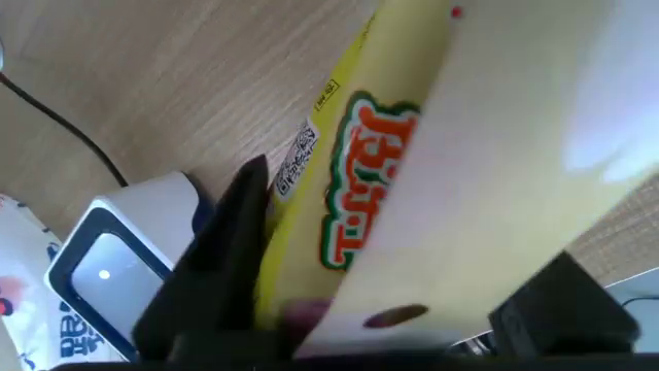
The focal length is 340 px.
> How far away does the spot at pixel [134, 248] sit from the point where this was shot in cm? Roughly is fine. Spell it out.
eighteen centimetres
> Quick one: the spot at pixel [49, 254] nearer the lens than the spot at pixel [170, 247]?
no
> Could you estimate how far the spot at pixel [56, 306] is from the camera in cm? Roughly is fine. Spell it out.
twenty-six centimetres
> At what distance from the camera does the spot at pixel [125, 284] appear in cm? Roughly is fine. Spell it out.
nineteen centimetres
> The spot at pixel [170, 247] from the spot at pixel [58, 284], distance in cm? Roughly is fine. Spell it out.
nine centimetres
